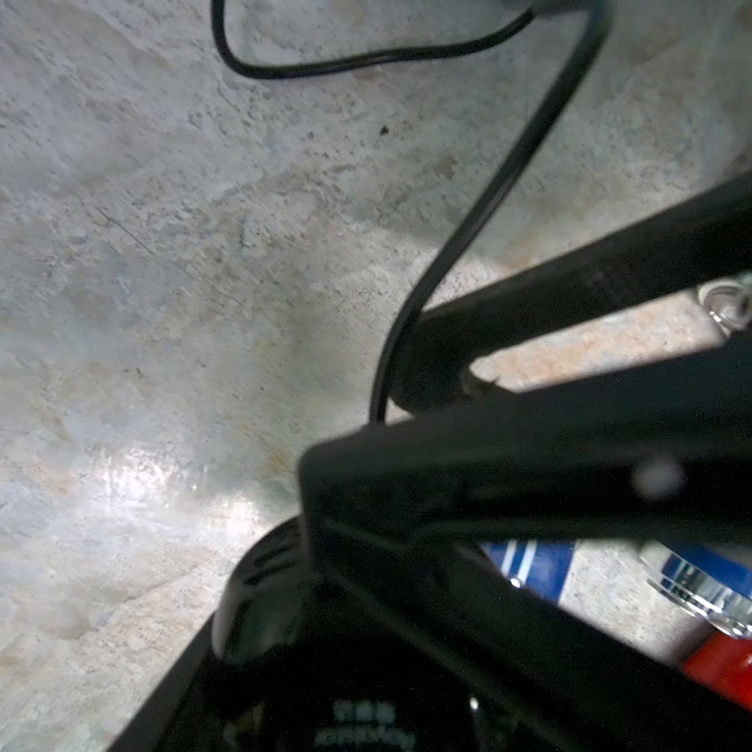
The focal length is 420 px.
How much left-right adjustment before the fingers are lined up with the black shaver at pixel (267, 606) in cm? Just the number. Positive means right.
-1.9
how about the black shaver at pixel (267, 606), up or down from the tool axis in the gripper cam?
up
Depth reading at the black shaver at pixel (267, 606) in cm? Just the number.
8.0
